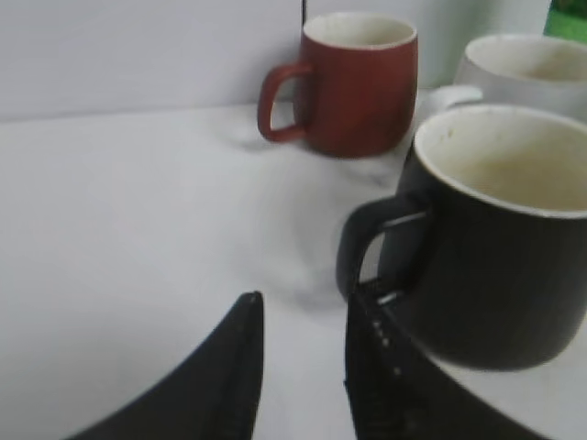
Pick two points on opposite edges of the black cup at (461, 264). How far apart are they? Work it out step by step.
Real size ≈ 11.1 cm
Edges: (461, 108), (461, 363)
Apparent size = 363 - 108 = 255 px
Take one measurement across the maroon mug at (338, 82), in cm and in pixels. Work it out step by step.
Real size ≈ 10.6 cm
Edges: (268, 72), (415, 93)
Apparent size = sqrt((415 - 268)^2 + (93 - 72)^2) = 148 px
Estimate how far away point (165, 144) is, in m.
0.347
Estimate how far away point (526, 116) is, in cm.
20.1
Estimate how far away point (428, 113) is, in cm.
25.1
